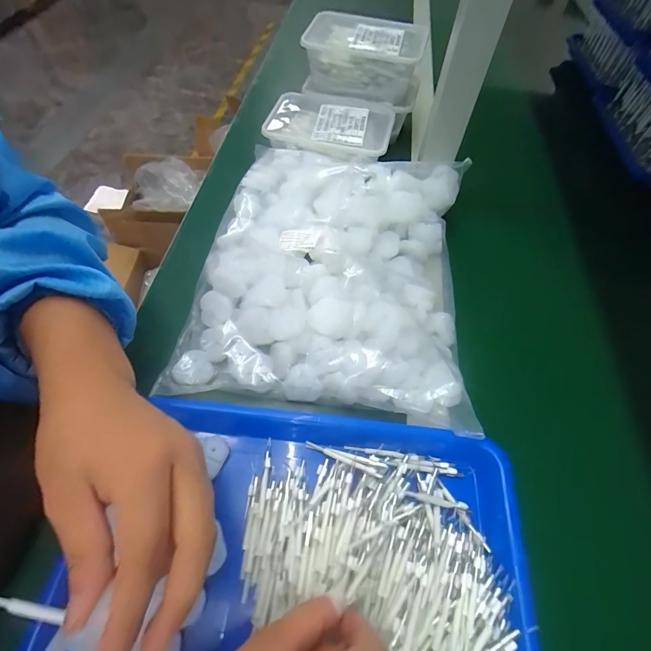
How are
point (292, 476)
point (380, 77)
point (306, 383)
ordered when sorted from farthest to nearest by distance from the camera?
point (380, 77)
point (306, 383)
point (292, 476)

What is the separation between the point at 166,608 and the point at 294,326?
224 mm

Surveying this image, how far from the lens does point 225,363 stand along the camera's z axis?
1.160ft

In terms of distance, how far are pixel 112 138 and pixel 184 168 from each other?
114.7cm

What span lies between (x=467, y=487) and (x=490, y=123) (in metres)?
1.054

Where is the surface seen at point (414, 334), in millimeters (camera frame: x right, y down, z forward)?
(87, 9, 349)

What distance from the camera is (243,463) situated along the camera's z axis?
0.316 meters

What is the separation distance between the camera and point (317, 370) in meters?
0.343

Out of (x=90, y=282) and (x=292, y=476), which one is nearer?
(x=90, y=282)

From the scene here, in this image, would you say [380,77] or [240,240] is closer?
[240,240]

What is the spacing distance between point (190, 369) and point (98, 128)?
1.889 m

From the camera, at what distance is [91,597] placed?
0.168 m

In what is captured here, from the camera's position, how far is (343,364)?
0.329 m

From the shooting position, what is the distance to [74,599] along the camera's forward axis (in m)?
0.164

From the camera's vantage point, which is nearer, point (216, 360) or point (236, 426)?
point (236, 426)

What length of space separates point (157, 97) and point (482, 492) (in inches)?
75.22

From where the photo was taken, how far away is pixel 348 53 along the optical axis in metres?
0.480

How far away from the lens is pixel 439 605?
0.243 meters

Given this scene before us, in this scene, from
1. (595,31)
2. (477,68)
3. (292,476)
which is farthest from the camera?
(595,31)

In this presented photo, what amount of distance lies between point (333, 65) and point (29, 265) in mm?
459

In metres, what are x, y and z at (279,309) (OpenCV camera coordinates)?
(-0.046, -0.016, 0.352)

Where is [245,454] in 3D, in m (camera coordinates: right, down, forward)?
(-0.072, 0.116, 0.319)

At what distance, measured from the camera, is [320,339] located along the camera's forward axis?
347 millimetres
